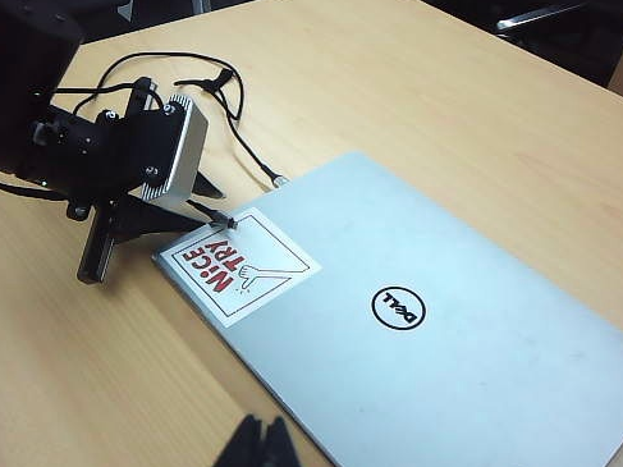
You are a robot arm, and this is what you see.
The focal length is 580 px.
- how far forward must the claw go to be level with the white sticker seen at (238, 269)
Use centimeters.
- Roughly 29.6 cm.
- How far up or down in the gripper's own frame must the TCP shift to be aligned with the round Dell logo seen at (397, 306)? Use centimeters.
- For the arm to point straight at the round Dell logo seen at (397, 306), its up/down shift in gripper coordinates is 20.2 cm down.
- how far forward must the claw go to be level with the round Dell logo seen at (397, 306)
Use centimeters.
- Roughly 27.2 cm.
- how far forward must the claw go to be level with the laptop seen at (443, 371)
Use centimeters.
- Roughly 22.1 cm.
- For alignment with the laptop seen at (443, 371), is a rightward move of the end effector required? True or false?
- True.
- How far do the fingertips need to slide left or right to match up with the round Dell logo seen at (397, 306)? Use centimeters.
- 6.0 cm right to line up with the round Dell logo seen at (397, 306).
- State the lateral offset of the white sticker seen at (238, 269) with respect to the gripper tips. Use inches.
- Close to 2.4 in left.
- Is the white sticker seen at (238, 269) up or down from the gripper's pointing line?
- To aim directly at the white sticker seen at (238, 269), the end effector must shift, in its own frame, down.
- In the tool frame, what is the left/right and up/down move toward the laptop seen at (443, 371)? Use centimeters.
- To center the laptop seen at (443, 371) on the tool axis, the gripper moves 8.7 cm right and 21.4 cm down.
